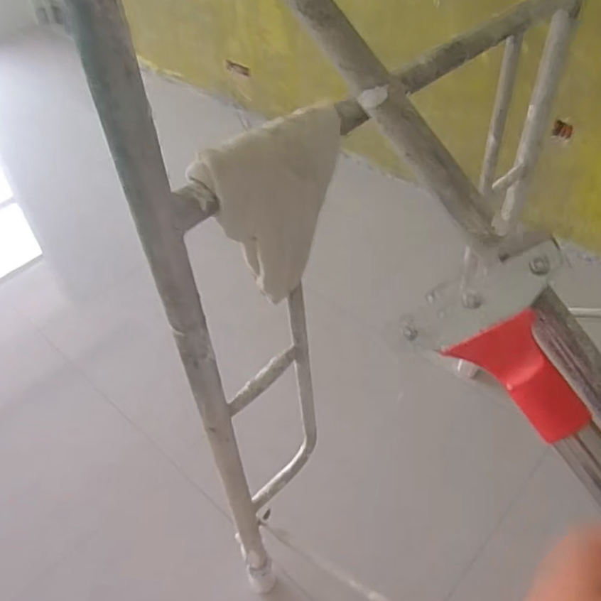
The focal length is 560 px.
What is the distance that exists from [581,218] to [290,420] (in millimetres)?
1496

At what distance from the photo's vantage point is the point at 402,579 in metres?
1.35

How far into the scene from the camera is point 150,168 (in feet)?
1.73

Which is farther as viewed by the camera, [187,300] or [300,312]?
[300,312]

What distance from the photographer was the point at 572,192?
2.12m

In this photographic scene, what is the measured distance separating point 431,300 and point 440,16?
2088 mm

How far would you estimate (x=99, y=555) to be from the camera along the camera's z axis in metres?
1.56

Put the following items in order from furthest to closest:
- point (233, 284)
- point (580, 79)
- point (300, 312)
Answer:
point (580, 79)
point (233, 284)
point (300, 312)

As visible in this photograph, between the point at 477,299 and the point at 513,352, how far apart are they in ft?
0.11

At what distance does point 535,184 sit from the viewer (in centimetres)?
218.7

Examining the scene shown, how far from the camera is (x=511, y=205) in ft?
4.41

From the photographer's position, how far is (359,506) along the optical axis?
4.604ft

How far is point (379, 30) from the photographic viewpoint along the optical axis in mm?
2302

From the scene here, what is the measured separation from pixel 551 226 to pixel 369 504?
4.672 feet

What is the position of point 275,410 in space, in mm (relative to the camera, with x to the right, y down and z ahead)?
(-62, 270, 1371)

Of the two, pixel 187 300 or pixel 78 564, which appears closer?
pixel 187 300

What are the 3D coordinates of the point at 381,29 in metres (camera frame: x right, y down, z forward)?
(0.333, -1.109, 2.295)

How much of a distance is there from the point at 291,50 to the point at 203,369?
2.30 meters

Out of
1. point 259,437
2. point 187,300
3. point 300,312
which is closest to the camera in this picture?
point 187,300

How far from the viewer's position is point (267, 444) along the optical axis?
1.37 metres

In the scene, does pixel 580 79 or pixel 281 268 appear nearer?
pixel 281 268

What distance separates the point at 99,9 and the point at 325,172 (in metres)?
0.33

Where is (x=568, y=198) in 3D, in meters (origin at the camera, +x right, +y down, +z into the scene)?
(1.026, -0.390, 2.144)
